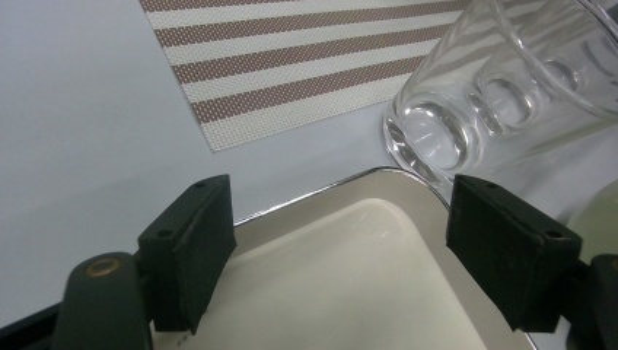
Measure the striped mat at (306, 59) to pixel (486, 15), straight line.
=> ~9.6 cm
How far is pixel (417, 288) from me, looking through this camera?
=> Roughly 14.5 cm.
What depth would a depth sensor at the camera report for the striped mat at (306, 59)?
=> 18.1 cm.
How far away does pixel (92, 121) sit from the point where this was shot?
=> Pixel (92, 121) sits about 12.7 cm away.
